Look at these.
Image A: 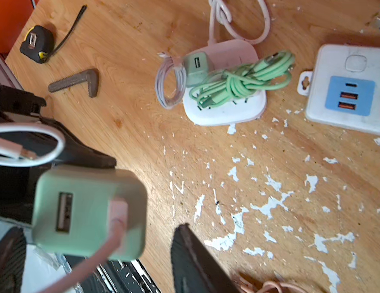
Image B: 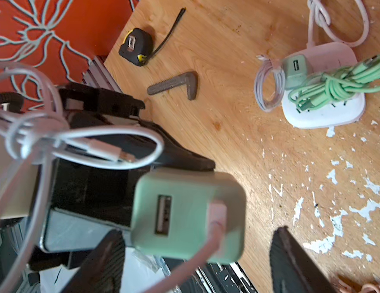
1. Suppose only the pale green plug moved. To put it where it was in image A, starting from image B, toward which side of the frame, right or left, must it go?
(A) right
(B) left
B
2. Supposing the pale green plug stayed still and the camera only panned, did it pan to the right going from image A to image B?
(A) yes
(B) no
B
